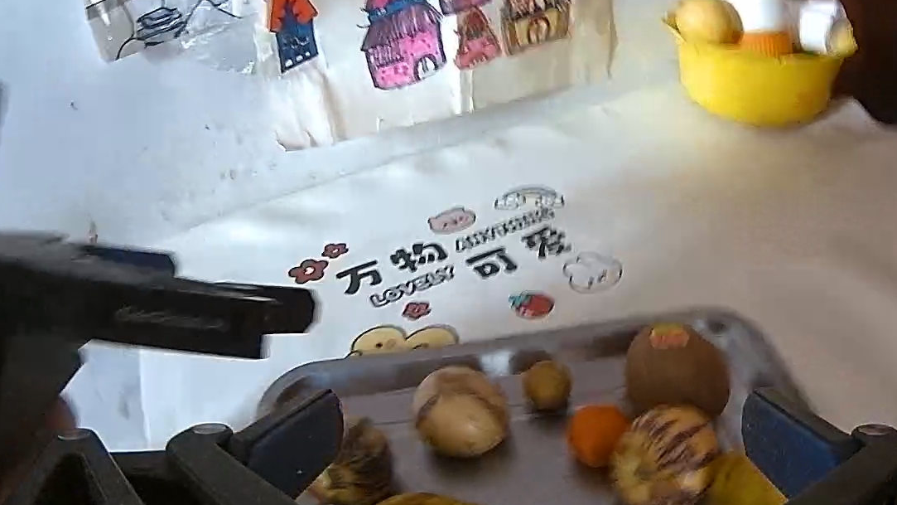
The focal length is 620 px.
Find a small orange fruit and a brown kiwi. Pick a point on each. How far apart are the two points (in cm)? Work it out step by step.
Small orange fruit: pixel (595, 432), depth ≈ 30.4 cm
Brown kiwi: pixel (677, 370), depth ≈ 30.8 cm
Offset in the image plane ≈ 5.2 cm
Depth offset = 30.8 − 30.4 = 0.4 cm
Total distance = √(offset in the image plane² + depth offset²) = √(5.2² + 0.4²) = 5.2 cm
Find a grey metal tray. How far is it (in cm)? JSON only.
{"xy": [545, 464], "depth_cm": 31.5}
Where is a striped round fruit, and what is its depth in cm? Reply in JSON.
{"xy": [660, 461], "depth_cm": 26.7}
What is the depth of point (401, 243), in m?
0.493
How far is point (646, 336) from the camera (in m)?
0.330
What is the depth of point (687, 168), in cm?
57.1
